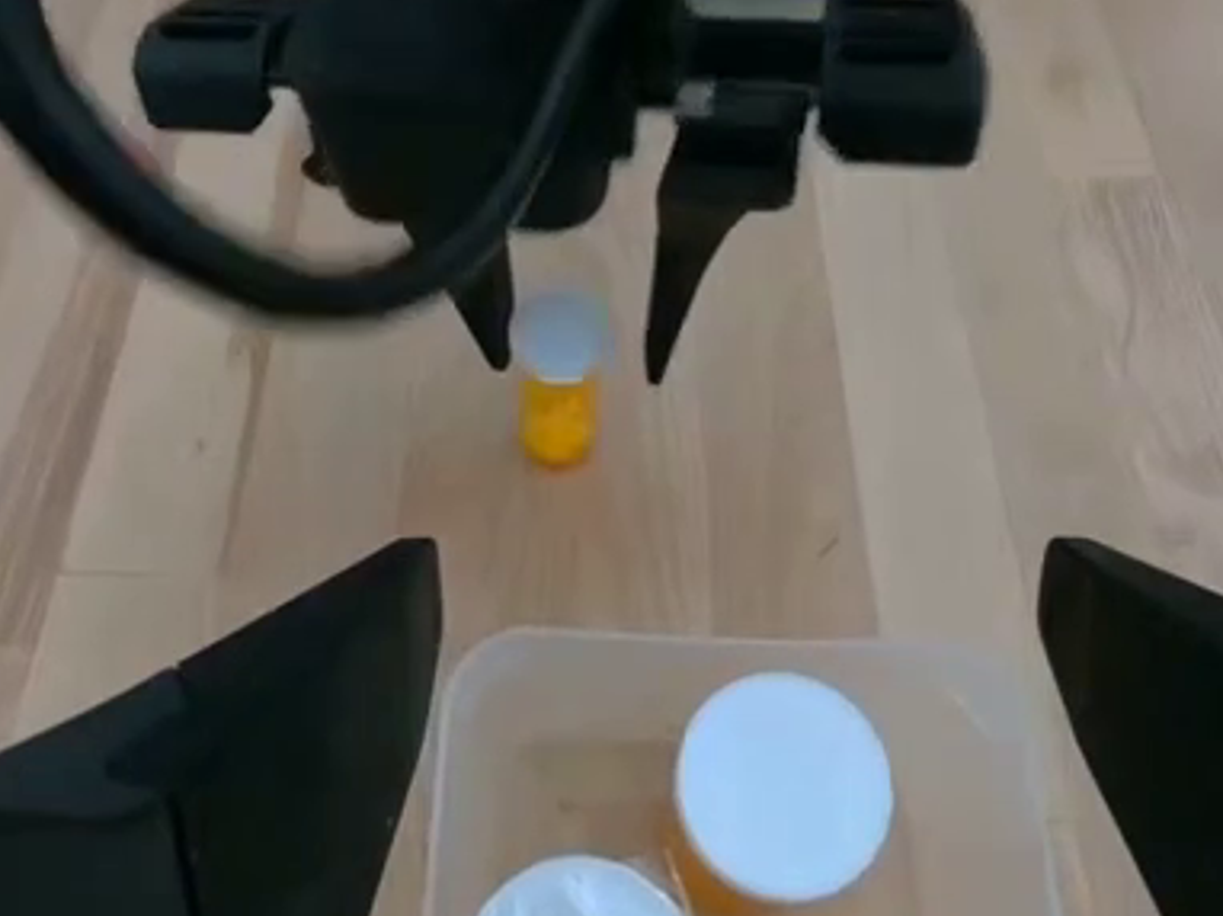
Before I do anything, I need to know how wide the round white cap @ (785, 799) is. 4.4 cm.
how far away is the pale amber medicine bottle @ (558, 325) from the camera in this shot 27.2 cm.
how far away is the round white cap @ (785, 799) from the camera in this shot 20.7 cm.
